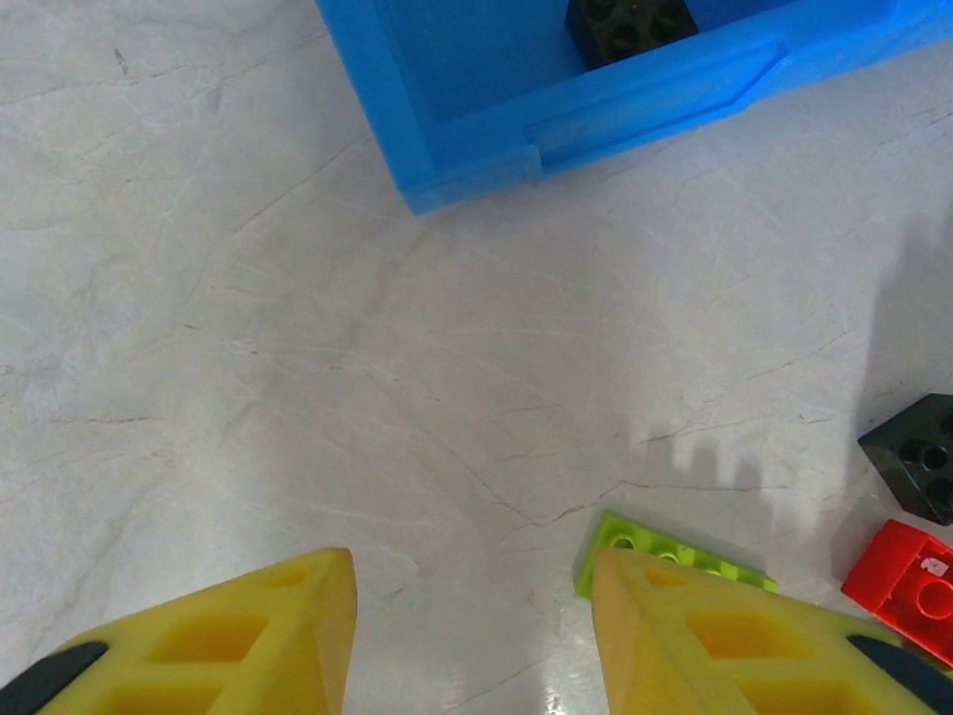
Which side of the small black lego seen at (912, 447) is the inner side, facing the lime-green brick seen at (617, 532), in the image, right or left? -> left
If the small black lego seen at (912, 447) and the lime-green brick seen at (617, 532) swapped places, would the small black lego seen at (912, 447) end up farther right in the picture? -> no
